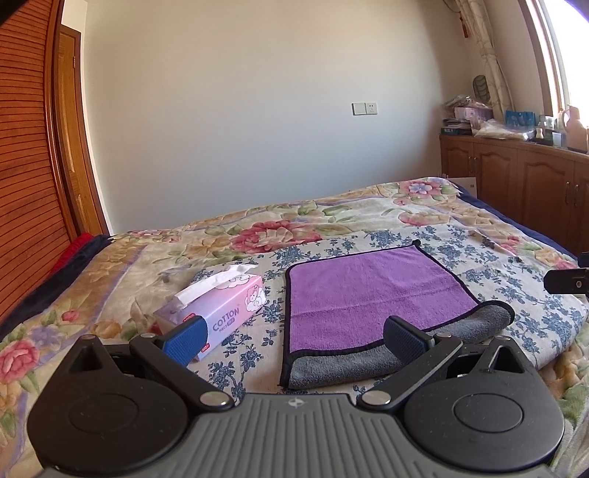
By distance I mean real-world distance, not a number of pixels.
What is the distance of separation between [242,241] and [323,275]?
0.381m

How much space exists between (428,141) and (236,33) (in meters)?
1.498

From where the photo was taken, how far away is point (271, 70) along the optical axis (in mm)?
1418

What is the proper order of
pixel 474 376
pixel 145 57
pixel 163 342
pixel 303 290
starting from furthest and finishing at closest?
1. pixel 145 57
2. pixel 303 290
3. pixel 163 342
4. pixel 474 376

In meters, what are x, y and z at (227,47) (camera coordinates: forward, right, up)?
(1.313, -0.441, 1.306)

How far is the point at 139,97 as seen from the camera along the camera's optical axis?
1.352 metres

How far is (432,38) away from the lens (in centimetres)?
135.4

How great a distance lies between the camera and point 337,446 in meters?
0.045

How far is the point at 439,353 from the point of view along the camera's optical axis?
0.261 feet

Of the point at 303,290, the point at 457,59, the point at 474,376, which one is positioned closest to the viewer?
the point at 474,376

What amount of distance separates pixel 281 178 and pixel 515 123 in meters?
1.574

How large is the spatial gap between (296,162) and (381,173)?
581 millimetres

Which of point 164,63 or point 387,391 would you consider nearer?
point 387,391

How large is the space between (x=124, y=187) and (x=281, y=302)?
171.7 cm

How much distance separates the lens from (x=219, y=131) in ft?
5.037

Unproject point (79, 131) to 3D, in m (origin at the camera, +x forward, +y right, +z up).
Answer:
(1.261, -1.466, 0.829)

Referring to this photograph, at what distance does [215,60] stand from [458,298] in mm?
1785

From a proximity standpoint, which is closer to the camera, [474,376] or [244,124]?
[474,376]

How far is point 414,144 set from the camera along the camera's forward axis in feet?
5.517

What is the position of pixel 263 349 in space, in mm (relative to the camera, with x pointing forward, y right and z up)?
(337, -44, -122)

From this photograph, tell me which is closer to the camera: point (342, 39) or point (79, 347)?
point (79, 347)

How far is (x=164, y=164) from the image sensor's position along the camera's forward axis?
5.129 feet

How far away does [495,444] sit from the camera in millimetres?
35
